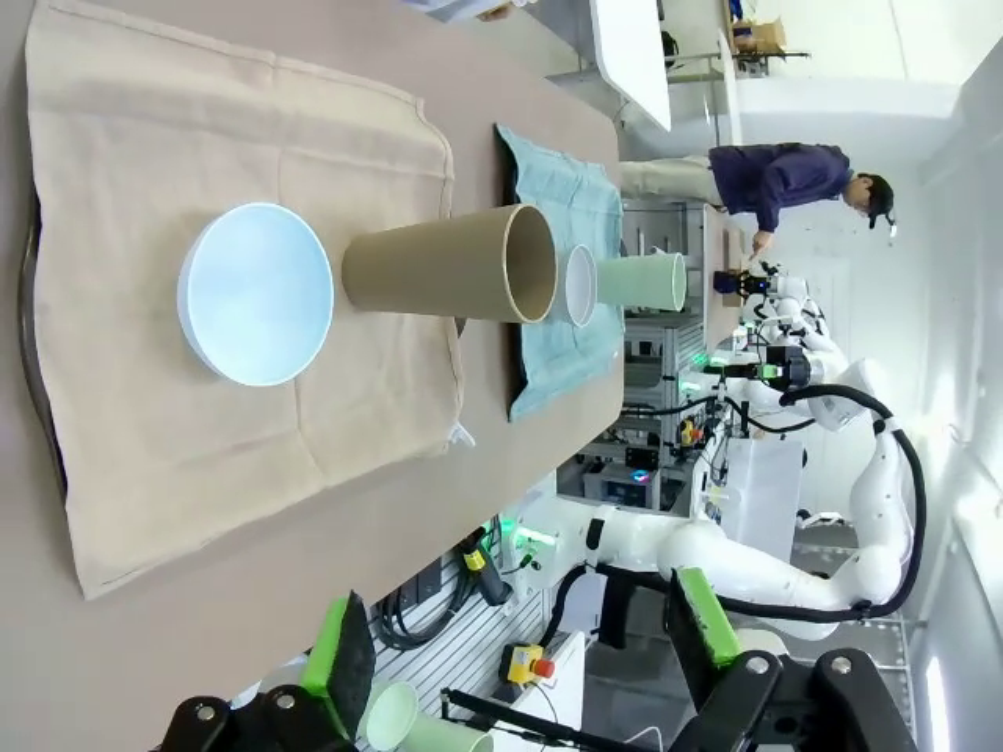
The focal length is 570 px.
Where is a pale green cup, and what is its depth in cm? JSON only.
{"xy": [632, 281], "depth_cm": 82.0}
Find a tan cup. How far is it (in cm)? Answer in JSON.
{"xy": [486, 265], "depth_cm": 36.9}
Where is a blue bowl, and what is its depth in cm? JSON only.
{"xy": [256, 285], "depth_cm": 35.2}
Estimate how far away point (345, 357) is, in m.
0.461
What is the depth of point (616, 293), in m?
0.843
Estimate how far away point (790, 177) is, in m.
2.145
